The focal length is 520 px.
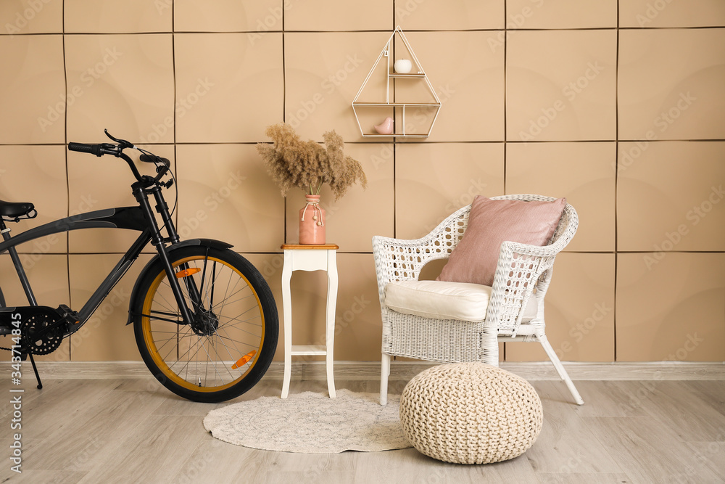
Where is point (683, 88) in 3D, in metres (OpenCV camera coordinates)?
(1.74, -0.83, 2.83)

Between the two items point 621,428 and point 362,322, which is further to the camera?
point 362,322

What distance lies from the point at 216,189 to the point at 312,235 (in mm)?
710

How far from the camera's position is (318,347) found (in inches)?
105

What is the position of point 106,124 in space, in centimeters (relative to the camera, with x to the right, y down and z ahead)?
(-144, -66, 294)

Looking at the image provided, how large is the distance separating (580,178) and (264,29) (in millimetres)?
1934

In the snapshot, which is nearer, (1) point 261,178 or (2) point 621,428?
(2) point 621,428

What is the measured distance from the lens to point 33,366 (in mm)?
2674

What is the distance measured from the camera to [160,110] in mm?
2924

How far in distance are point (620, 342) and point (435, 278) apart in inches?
42.7

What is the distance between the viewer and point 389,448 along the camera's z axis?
193 centimetres

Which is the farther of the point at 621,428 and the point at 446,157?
the point at 446,157

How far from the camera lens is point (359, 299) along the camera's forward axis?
2936mm

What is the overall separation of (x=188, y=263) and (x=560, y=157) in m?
2.07

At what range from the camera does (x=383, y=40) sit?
2.88 metres

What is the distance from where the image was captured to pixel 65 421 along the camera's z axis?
2.22 m

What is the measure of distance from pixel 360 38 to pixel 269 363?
1803 millimetres

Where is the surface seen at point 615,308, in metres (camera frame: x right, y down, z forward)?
(1.40, 0.37, 2.87)

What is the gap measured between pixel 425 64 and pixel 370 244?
1042 mm

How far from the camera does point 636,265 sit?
2.87 m

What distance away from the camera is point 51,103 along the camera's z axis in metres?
2.93
